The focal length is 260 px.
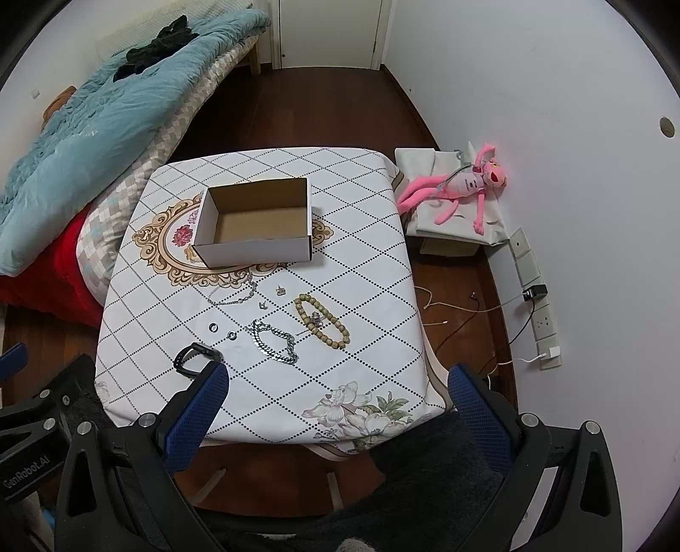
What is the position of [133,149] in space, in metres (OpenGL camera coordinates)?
(-0.521, 0.355, -0.443)

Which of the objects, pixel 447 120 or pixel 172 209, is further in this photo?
pixel 447 120

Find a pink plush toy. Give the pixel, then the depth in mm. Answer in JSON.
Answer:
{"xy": [464, 186], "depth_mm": 769}

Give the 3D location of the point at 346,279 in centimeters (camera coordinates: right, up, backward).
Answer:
(1.3, 1.5, -40.6)

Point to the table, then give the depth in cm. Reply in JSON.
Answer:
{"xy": [361, 297], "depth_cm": 39.6}

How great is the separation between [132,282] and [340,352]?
1.298 feet

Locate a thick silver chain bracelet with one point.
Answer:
[275,341]

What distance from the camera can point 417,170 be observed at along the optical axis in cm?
86.5

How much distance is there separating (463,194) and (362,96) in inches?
46.76

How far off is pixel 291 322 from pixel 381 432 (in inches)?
7.96

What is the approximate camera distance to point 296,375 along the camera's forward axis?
0.344 meters

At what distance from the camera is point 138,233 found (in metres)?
0.414

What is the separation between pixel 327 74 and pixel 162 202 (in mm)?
1918

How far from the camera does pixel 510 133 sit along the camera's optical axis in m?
0.599

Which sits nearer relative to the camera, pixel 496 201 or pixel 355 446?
pixel 355 446

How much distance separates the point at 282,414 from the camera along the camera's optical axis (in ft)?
1.053

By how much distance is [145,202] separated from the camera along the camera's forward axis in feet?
1.463

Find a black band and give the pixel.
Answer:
(193, 358)

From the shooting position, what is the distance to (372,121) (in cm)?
129.3

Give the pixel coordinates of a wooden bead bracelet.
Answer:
(322, 321)

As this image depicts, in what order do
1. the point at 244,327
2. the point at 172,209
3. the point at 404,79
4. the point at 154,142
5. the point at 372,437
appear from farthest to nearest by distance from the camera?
1. the point at 404,79
2. the point at 154,142
3. the point at 172,209
4. the point at 244,327
5. the point at 372,437

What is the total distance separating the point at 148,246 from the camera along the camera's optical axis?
0.405 m

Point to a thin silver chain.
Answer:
[232,293]
